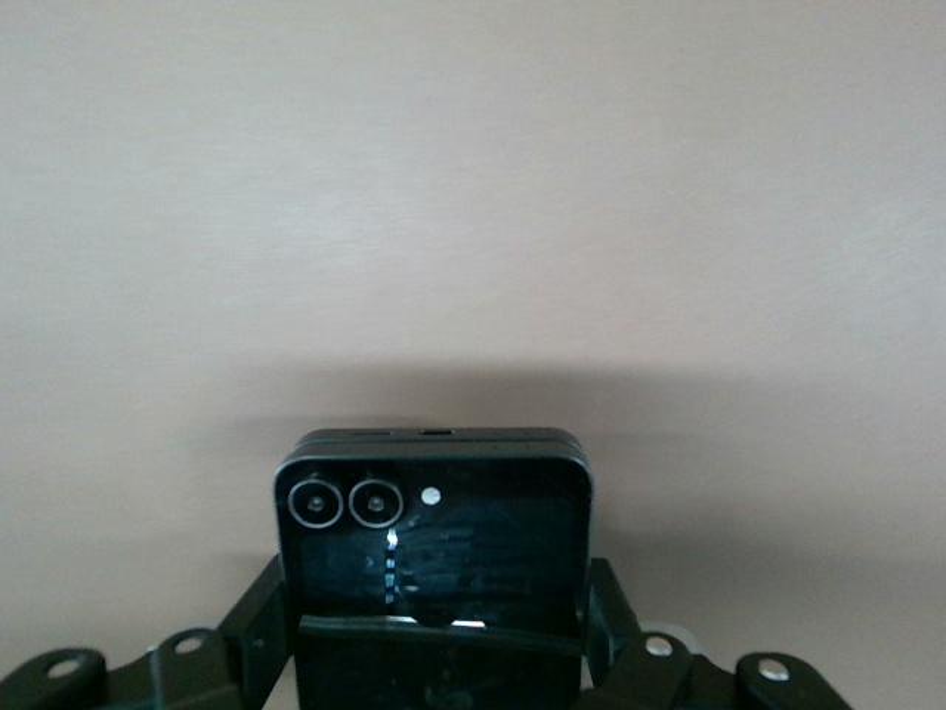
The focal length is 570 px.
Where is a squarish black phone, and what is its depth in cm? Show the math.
Pixel: (435, 543)
Edges: (284, 569), (586, 569)
Size in the image = 586 - 284 = 302 px
Physical size ≈ 6.9 cm
Depth = focal length * physical size / size in the image = 570 * 6.9 / 302 = 13.0 cm
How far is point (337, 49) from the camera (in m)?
0.16
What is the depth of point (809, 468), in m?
0.18
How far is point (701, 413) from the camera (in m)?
0.18
